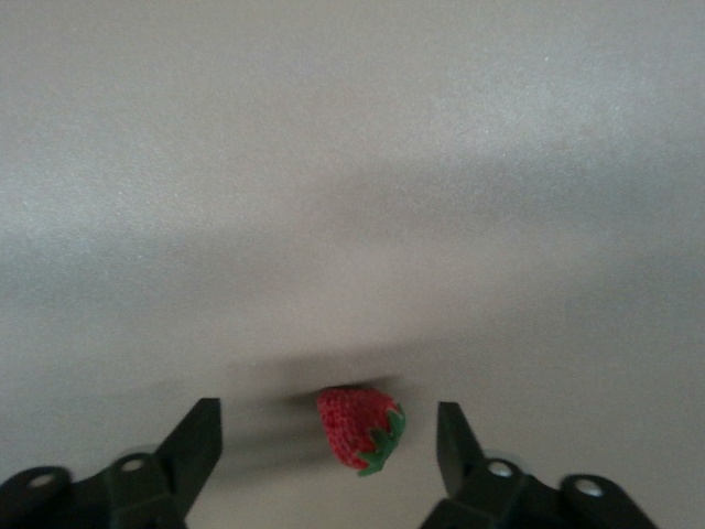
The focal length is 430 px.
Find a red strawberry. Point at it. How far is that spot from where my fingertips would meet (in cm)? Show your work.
Where the fingertips would meet: pixel (329, 430), depth ≈ 16.4 cm
Red strawberry: pixel (364, 419), depth ≈ 16.2 cm
Ahead = object depth - fingertip depth = 16.2 - 16.4 = -0.2 cm
Right of the fingertips ≈ 1.3 cm
Down from the fingertips ≈ -0.5 cm
Distance = √(ahead² + right² + down²) = √((-0.2)² + 1.3² + (-0.5)²) = 1.4 cm
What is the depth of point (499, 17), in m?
0.16
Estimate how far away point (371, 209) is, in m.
0.17
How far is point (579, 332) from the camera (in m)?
0.18
